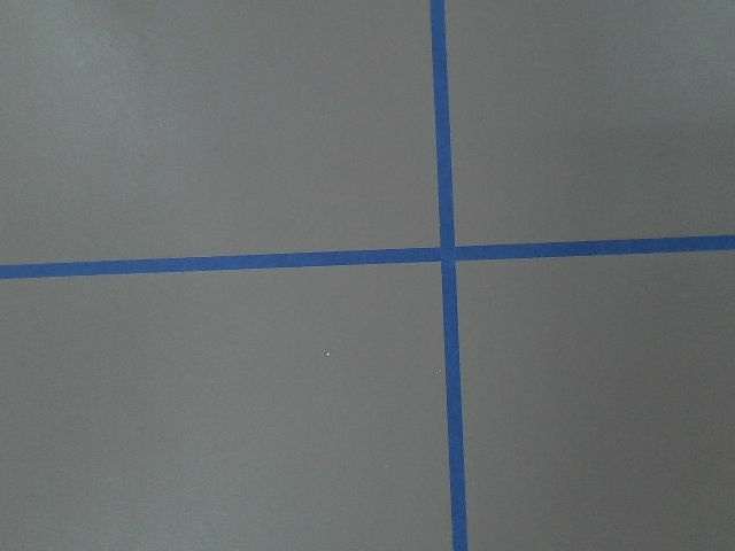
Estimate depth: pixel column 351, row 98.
roughly 411 mm

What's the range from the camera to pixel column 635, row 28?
roughly 392 mm

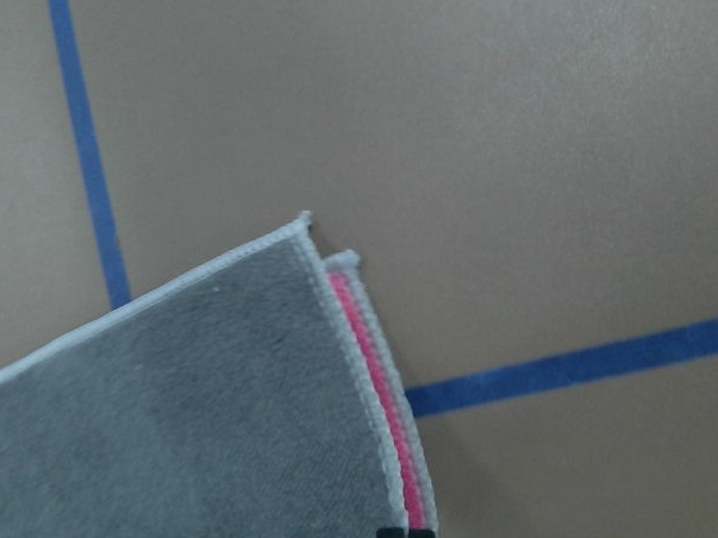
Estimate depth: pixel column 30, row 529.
roughly 211 mm

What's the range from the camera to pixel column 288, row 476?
roughly 182 mm

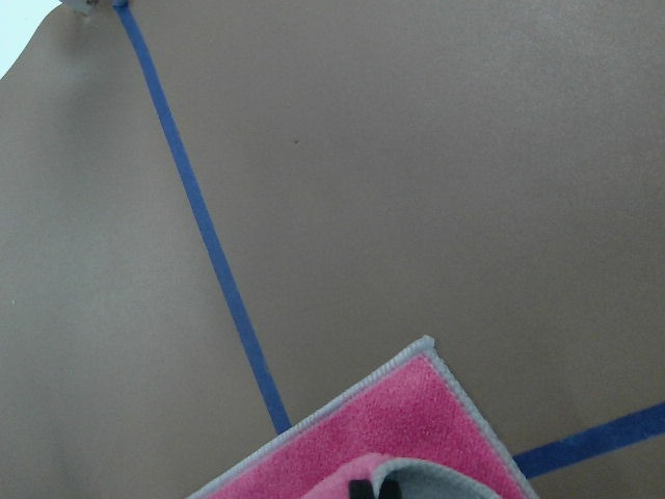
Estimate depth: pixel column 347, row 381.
roughly 237 mm

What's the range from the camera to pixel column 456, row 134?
roughly 225 mm

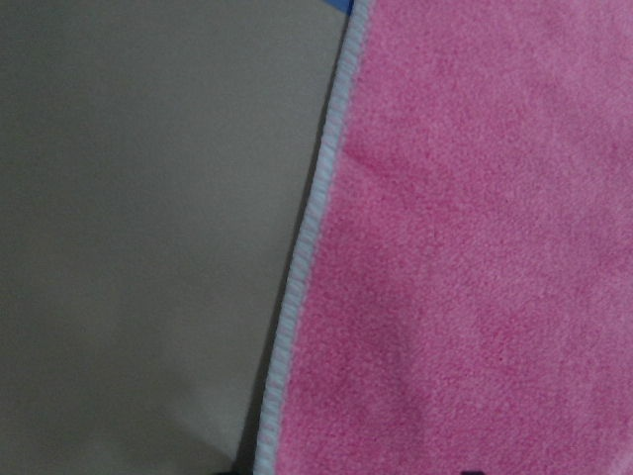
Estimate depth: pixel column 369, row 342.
roughly 158 mm

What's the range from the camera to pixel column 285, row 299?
roughly 150 mm

